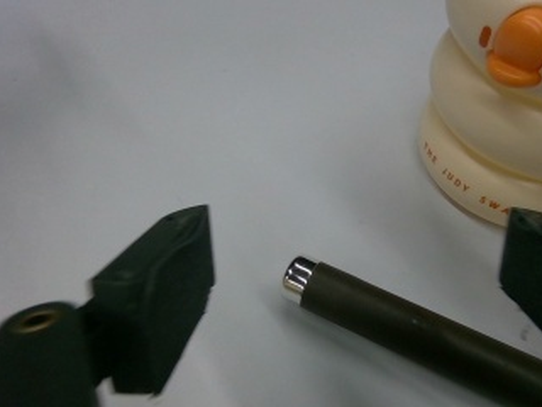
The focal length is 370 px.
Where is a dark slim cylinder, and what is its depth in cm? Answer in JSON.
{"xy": [422, 333], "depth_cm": 12.4}
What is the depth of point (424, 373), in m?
0.133
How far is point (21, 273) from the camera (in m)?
0.164
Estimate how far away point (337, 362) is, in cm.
13.7
